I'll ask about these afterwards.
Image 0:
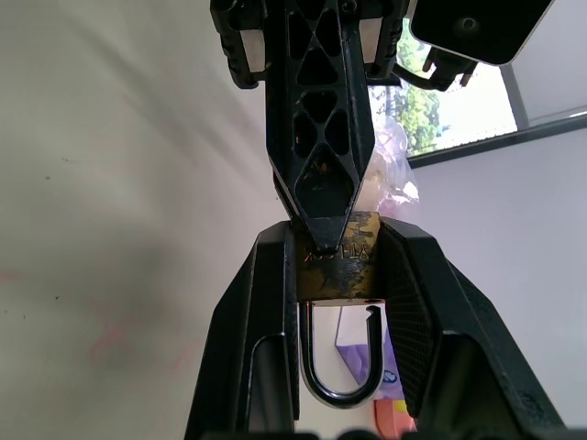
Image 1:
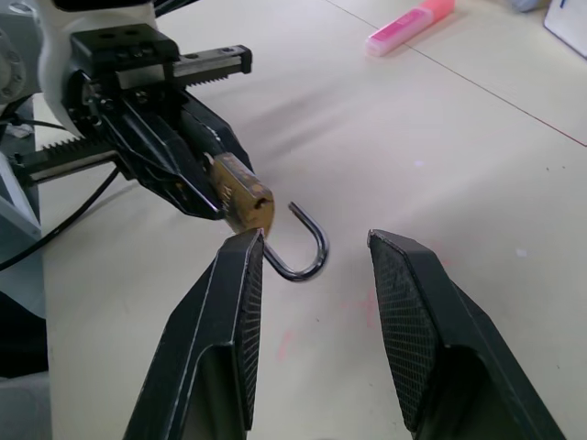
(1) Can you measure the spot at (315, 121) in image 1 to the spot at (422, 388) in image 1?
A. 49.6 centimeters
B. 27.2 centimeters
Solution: B
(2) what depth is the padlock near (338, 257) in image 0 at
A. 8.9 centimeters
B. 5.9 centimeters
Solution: A
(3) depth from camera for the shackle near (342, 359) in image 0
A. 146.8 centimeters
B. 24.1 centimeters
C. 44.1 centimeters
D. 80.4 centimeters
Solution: C
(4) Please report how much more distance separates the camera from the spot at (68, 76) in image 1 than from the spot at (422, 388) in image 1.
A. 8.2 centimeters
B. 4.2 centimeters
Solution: A
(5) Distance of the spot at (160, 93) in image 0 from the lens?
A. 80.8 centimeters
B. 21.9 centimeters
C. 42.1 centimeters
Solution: B
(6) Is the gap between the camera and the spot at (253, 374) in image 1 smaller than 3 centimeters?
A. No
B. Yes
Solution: A
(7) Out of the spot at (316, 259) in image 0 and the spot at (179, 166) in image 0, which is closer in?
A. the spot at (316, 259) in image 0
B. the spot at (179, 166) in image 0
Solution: A
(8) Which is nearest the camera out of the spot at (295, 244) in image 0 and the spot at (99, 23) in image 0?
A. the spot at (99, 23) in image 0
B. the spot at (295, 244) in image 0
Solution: B
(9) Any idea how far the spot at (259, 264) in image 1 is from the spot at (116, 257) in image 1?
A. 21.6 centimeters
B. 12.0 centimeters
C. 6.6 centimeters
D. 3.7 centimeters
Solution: A
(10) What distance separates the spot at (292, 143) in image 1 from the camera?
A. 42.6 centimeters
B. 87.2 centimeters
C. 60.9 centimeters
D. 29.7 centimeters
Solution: D
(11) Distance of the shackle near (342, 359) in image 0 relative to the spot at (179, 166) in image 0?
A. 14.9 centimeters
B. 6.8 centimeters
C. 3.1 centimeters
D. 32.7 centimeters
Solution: D
